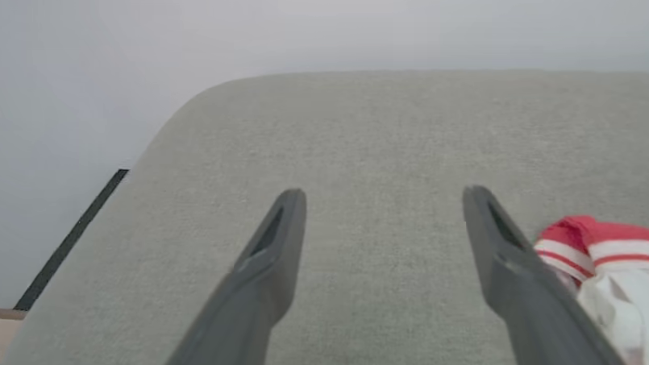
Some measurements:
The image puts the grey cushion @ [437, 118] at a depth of 35.3 centimeters.
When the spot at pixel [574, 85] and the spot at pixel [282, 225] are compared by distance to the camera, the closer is the spot at pixel [282, 225].
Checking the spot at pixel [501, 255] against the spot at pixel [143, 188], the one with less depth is the spot at pixel [501, 255].
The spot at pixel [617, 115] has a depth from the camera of 31.1 centimeters.
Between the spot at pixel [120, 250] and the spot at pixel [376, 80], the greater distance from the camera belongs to the spot at pixel [376, 80].
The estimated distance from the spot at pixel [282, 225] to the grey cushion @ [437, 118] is 29.3 centimeters.
